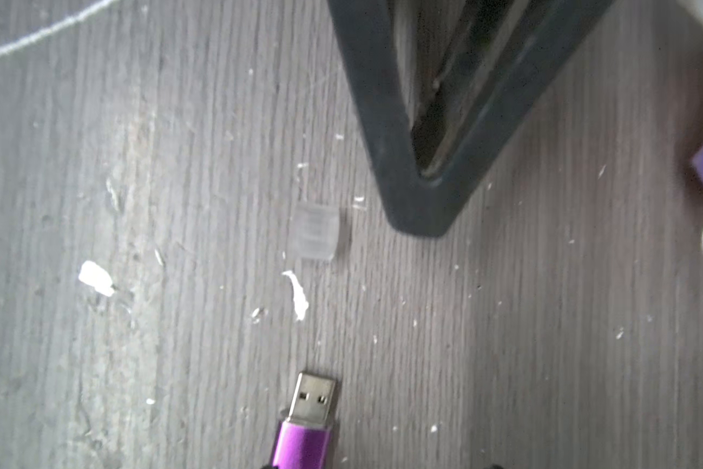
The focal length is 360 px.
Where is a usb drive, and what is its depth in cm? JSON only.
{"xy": [304, 431], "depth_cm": 11.4}
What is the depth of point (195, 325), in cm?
11.6
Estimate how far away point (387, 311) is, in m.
0.13
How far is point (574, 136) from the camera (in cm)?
14.4
